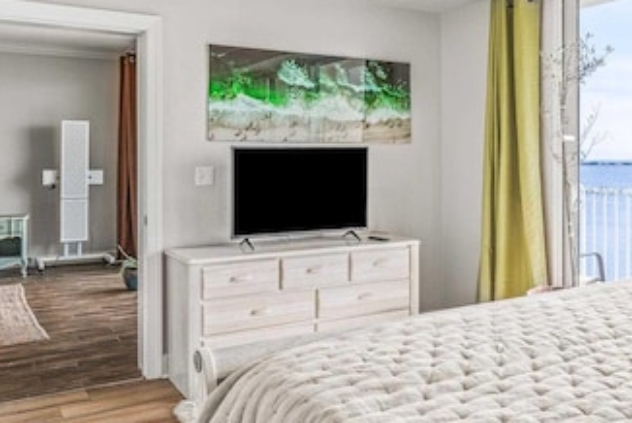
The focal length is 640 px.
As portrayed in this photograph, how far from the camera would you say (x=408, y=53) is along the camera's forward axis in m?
4.74

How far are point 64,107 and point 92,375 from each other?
4.67 m

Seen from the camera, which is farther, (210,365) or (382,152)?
(382,152)

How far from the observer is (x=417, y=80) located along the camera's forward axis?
4.79 meters

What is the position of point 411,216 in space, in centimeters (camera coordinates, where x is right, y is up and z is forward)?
(73, -3, 483)

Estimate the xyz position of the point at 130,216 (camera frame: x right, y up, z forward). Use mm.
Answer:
(-2144, -48, 7571)

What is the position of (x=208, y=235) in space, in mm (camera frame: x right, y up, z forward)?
(-668, -147, 4060)

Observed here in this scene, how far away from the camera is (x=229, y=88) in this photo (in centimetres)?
406

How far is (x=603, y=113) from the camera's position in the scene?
12.8 ft

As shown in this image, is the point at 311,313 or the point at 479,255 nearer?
the point at 311,313

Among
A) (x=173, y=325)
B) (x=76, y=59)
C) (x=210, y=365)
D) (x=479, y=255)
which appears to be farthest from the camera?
(x=76, y=59)

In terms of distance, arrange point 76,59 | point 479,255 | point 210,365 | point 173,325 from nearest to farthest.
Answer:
point 210,365
point 173,325
point 479,255
point 76,59

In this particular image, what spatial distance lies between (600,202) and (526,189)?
481mm

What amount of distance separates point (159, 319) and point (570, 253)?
2.57 metres

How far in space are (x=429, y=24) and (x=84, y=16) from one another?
2.52m

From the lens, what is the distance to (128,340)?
15.2 ft

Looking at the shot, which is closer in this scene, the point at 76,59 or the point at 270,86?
the point at 270,86

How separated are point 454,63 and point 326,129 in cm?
118

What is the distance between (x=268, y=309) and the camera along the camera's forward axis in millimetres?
3694

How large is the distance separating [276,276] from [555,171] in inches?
75.3

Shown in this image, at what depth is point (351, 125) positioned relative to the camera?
4.50 m

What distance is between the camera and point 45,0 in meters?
3.49

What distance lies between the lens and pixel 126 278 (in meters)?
6.39
